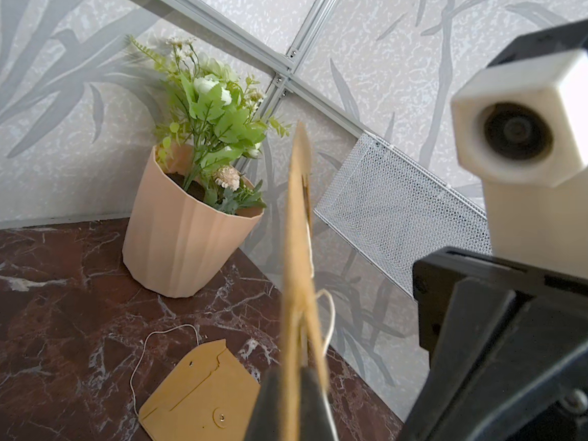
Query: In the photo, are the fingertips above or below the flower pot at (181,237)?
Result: below
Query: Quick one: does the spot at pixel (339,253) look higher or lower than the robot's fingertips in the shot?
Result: higher
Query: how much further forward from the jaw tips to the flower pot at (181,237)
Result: approximately 354 millimetres
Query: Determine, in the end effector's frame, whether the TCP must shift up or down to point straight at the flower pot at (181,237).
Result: down
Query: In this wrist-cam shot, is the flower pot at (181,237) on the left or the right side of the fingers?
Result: left
